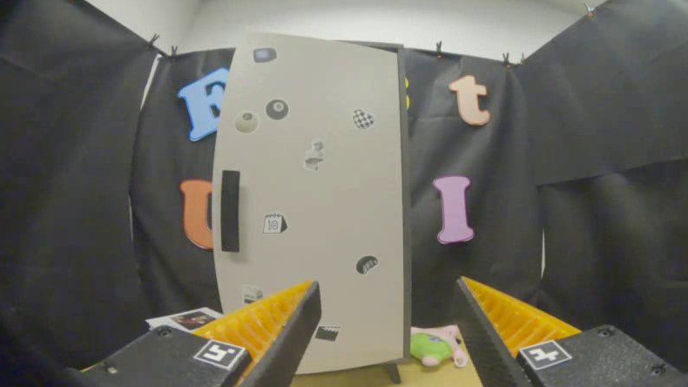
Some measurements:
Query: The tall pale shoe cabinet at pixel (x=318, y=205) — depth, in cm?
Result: The camera is 51.7 cm from the tall pale shoe cabinet at pixel (x=318, y=205).
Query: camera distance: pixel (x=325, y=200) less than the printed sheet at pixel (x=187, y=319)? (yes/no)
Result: Yes.
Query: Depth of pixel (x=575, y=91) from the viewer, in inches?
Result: Pixel (x=575, y=91) sits about 31.0 in away.
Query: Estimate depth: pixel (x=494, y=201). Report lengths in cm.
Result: It's about 114.2 cm away.
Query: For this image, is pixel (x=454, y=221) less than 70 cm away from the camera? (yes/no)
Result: No.
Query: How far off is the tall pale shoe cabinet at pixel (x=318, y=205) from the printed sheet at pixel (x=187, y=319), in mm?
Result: The distance is about 633 mm.
